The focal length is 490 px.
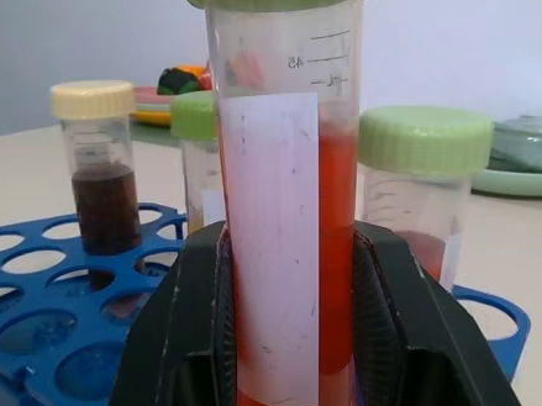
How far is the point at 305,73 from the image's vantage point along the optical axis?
0.076 meters

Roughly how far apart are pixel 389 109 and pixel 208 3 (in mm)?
64

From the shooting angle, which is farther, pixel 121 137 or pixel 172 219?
pixel 172 219

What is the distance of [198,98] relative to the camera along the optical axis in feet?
0.501

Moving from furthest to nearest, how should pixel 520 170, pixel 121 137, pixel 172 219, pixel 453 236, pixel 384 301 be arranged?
pixel 520 170, pixel 172 219, pixel 121 137, pixel 453 236, pixel 384 301

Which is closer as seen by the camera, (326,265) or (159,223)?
(326,265)

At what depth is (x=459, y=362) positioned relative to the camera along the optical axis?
0.063 meters

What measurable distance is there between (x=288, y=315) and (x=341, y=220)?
0.75 inches

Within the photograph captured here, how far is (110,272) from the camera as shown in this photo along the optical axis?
201 millimetres

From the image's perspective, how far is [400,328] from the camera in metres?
0.066

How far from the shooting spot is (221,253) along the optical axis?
85 millimetres

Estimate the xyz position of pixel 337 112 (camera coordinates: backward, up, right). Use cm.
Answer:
(-8.0, 1.4, 1.1)

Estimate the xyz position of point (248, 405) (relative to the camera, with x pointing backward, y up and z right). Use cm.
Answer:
(-9.4, -4.0, -0.4)

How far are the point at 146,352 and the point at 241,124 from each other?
0.125ft

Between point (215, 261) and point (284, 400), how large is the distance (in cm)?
3.2

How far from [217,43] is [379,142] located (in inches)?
1.66

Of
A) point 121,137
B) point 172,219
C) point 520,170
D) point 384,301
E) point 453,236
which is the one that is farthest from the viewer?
point 520,170

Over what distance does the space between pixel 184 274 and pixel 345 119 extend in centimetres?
3.6

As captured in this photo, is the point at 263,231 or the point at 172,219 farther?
the point at 172,219

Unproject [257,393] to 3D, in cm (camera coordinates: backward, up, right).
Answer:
(-9.2, -3.7, -0.3)

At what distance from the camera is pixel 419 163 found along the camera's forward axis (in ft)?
0.331

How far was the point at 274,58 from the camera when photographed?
0.247 feet

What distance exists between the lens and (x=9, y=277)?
0.196 m
